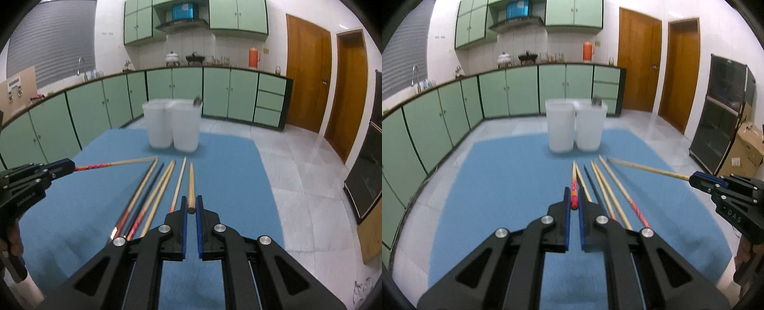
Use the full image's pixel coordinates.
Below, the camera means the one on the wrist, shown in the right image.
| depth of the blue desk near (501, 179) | 1.0 feet |
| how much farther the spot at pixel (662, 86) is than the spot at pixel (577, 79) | 1.4 feet |
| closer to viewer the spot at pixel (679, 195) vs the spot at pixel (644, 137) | the spot at pixel (679, 195) |
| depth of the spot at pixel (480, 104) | 5.9 feet |
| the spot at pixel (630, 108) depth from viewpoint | 8.6 feet |
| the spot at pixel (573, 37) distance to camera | 5.9 feet |
